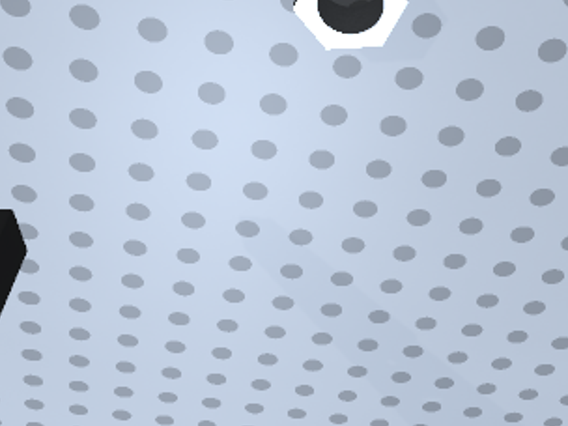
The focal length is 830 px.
Prompt: please estimate depth for the nut near (342, 17)
No need to be exact.
Response: Its depth is about 14 cm.

Prompt: The point at (215, 75) or the point at (189, 223): which one is nearer the camera?
Response: The point at (215, 75) sits closer.

Prompt: Next: the point at (464, 81) or the point at (397, 197), which is closer to the camera?
Response: It looks like the point at (464, 81) is nearer.

Prompt: Tell me the distance from the viewpoint to the point at (311, 359). No need to be exact.
Response: That's 21 cm.

